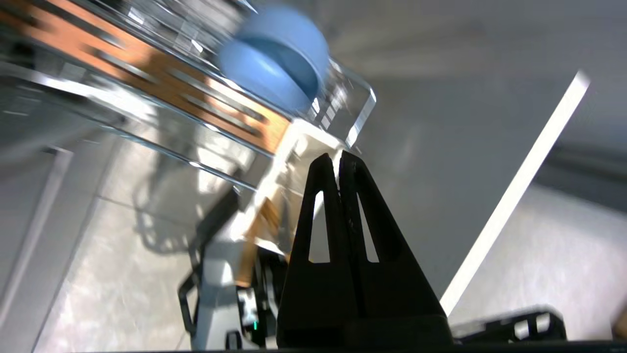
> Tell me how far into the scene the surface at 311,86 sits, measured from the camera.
Roughly 367 mm from the viewpoint.
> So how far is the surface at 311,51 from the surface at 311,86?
approx 38 mm
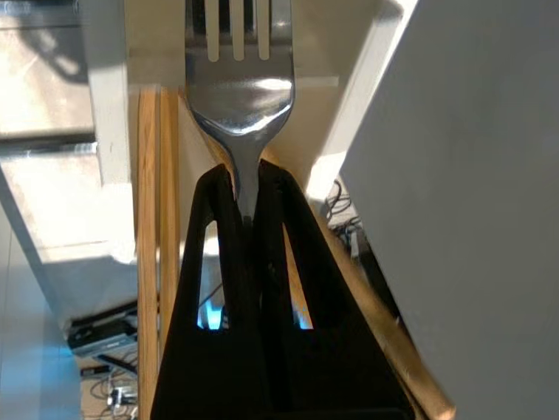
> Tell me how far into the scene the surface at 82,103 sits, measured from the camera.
Roughly 789 mm from the viewpoint.
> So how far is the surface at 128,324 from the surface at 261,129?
approx 1435 mm
